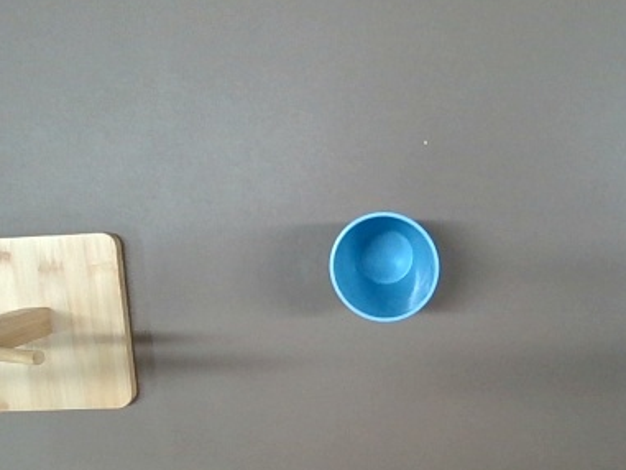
> Say how far pixel column 621, row 350 is from pixel column 28, row 464. Answer in meters. Use a full sentence.
The straight-line distance between pixel column 621, row 350 and pixel column 28, row 464 is 0.563 m.
> What's the depth of pixel column 385, row 207 in this frame (meters)? Tell me briefly.
Pixel column 385, row 207 is at a depth of 0.558 m.
> I need the actual distance from pixel column 385, row 207 to pixel column 117, row 446, not the on-screen one. Answer in meters. Use a full sentence.
The actual distance between pixel column 385, row 207 and pixel column 117, row 446 is close to 0.335 m.
> Checking: how far is pixel column 329, row 102 from pixel column 135, row 403 (meters)? Use a full sentence.
The direct distance between pixel column 329, row 102 and pixel column 135, row 403 works out to 0.325 m.
> What distance separates pixel column 117, row 446 from the camera (meters)? Use a full sentence.
Judging by eye, pixel column 117, row 446 is 0.596 m from the camera.
> What is the distance between the camera and pixel column 329, row 102 (meters)? Use a full sentence.
The camera sees pixel column 329, row 102 at a depth of 0.559 m.
> How far does pixel column 153, row 109 lie from the point of view of this shot (meters)? Use a full sentence.
The range from the camera to pixel column 153, row 109 is 0.577 m.
